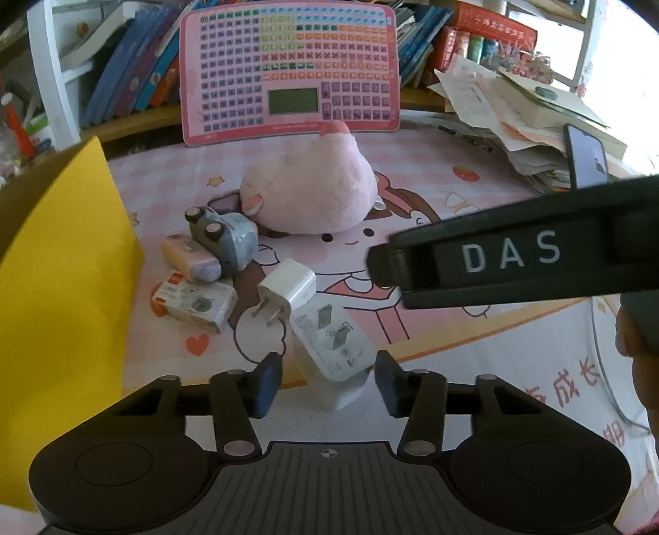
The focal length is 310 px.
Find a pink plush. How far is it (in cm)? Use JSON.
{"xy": [309, 193], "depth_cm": 21.2}
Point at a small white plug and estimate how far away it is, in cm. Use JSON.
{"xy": [286, 288], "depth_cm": 18.8}
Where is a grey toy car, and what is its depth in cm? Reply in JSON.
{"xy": [224, 233], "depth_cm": 19.8}
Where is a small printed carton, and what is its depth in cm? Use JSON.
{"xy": [194, 300], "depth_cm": 19.1}
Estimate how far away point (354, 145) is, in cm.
20.9
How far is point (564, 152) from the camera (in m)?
0.28
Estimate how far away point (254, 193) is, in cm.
22.0
